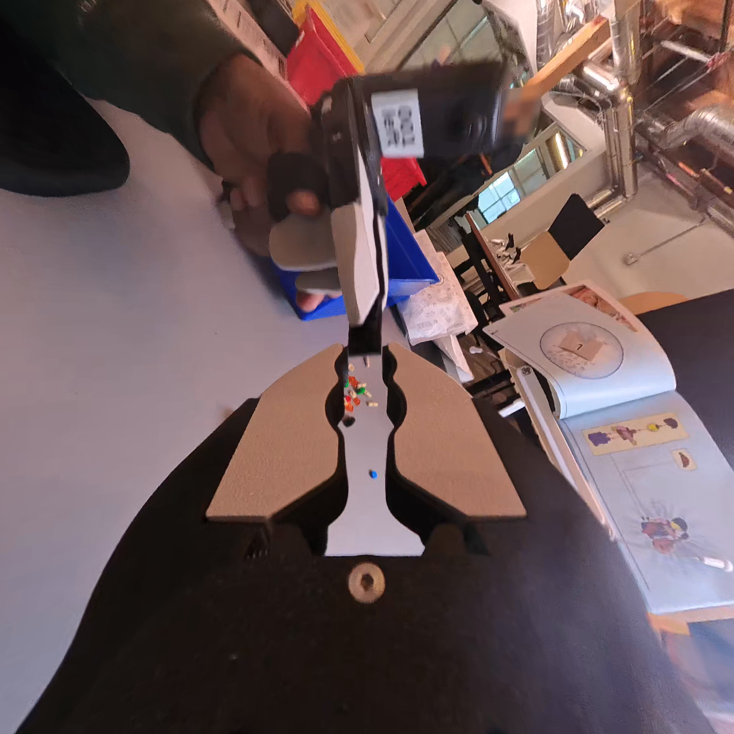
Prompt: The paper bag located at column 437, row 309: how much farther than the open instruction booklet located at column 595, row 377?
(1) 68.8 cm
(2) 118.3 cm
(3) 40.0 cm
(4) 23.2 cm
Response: 4

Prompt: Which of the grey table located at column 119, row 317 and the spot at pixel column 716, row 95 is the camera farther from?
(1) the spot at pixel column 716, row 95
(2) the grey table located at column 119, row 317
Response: 1

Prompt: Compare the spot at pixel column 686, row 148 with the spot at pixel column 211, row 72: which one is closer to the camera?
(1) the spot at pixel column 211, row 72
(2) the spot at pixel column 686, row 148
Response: 1

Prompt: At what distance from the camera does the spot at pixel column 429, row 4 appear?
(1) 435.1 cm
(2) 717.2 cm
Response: 1

